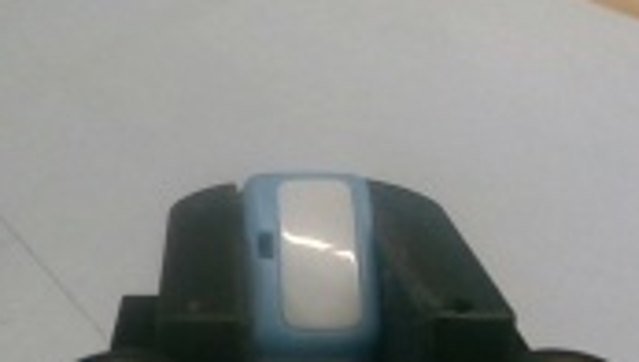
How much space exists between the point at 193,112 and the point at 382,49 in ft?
0.320

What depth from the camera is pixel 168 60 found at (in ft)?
1.251

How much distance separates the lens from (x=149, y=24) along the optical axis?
407 mm

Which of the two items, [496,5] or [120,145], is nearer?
[120,145]

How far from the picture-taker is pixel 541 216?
301mm

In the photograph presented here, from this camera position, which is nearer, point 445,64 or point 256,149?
point 256,149

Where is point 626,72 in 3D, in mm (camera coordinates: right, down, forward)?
(133, -48, 371)

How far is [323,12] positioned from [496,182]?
0.480ft

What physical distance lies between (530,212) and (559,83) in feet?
0.286

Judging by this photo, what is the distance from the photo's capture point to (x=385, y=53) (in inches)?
15.11

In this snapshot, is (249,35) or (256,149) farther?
(249,35)

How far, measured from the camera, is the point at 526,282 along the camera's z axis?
0.276 metres

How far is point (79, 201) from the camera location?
0.306 metres

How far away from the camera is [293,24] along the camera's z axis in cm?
40.6

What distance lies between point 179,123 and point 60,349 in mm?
124

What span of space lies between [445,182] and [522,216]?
1.24 inches

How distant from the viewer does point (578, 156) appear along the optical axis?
0.327 metres

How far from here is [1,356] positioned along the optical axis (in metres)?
0.249

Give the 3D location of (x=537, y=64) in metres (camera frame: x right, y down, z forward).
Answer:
(0.097, -0.052, 0.377)

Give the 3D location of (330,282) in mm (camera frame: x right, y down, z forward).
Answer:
(1, 11, 89)

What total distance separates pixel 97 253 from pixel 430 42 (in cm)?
19.2

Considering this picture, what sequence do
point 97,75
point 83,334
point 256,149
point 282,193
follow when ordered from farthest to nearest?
point 97,75, point 256,149, point 83,334, point 282,193

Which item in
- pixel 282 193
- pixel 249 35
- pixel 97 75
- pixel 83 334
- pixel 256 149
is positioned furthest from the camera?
pixel 249 35
